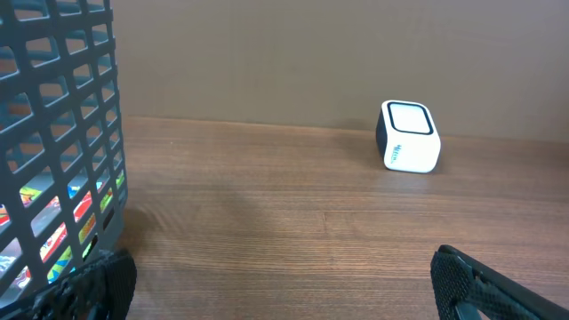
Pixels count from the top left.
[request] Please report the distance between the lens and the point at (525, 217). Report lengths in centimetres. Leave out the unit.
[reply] 41.4
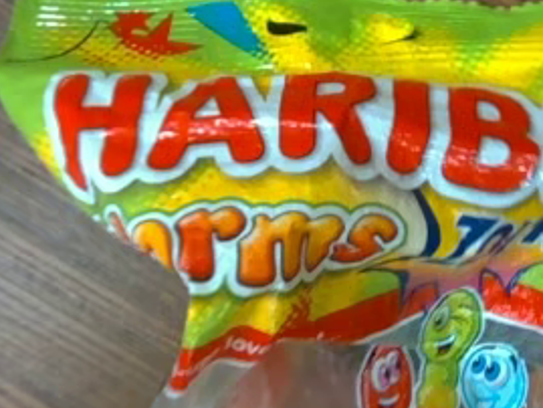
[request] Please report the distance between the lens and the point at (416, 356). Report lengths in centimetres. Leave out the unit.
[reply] 11.5
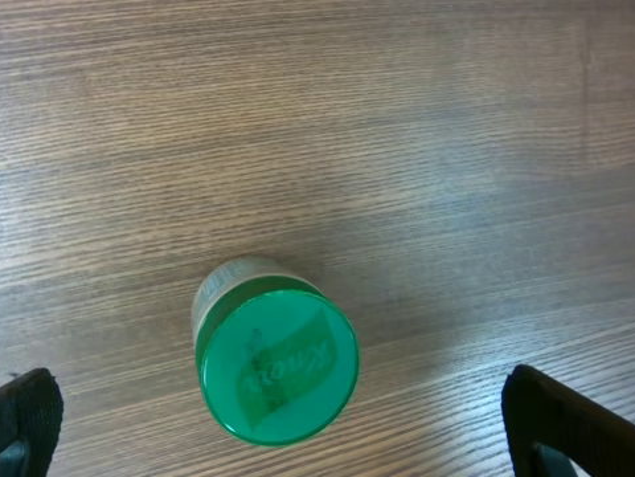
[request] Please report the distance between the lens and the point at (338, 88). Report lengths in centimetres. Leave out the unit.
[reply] 25.1
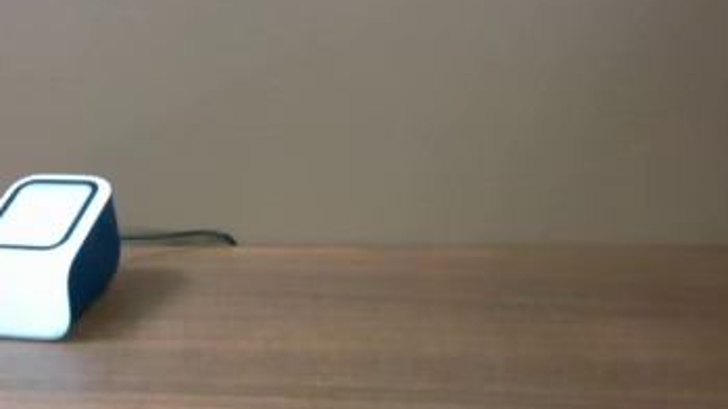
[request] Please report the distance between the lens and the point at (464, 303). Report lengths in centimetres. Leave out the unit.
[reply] 53.4
